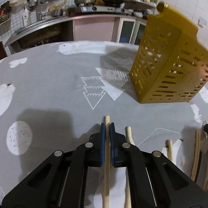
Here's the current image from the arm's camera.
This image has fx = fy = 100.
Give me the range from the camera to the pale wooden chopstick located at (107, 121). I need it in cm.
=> It's 12.9 cm away.
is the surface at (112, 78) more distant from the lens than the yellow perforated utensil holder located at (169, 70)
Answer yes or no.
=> yes
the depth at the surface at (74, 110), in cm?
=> Around 13.8 cm.
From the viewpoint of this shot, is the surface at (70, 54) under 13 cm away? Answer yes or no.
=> no
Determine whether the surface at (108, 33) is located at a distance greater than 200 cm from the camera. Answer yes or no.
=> no
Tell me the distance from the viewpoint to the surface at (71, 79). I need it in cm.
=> I'd estimate 16.7 cm.
